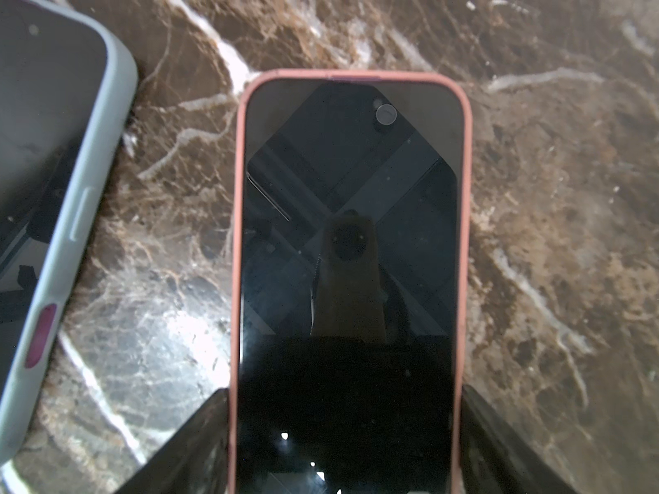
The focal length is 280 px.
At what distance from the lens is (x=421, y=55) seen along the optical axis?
0.10 meters

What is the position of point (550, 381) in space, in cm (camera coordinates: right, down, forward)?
(7.8, 4.5, 9.3)

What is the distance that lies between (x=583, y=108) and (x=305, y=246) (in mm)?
109

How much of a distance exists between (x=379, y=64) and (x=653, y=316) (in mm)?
128

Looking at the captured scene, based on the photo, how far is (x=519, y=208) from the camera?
9.4cm

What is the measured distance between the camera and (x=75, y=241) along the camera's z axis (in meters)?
0.10

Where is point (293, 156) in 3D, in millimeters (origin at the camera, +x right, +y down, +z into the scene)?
(-11, -27, 88)

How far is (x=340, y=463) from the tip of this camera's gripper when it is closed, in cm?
1.6

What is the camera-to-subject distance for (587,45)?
0.305ft

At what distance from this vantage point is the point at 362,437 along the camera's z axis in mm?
86

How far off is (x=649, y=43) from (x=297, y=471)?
183mm

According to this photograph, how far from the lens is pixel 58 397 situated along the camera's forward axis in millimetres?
105

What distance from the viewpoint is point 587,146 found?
3.65 inches

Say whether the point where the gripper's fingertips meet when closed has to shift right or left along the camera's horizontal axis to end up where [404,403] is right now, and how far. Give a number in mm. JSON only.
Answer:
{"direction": "right", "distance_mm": 19}

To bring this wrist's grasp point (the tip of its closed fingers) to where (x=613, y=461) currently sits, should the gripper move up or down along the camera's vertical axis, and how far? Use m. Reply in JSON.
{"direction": "down", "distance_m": 0.021}

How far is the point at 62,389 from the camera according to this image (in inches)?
4.13

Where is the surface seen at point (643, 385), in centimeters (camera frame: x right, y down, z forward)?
(11.1, 4.6, 9.1)

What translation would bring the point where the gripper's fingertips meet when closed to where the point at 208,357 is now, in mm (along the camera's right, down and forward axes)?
(-47, -13, 7)

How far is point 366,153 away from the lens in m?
0.09

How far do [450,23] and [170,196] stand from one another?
0.381ft

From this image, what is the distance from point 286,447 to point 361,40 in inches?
5.18
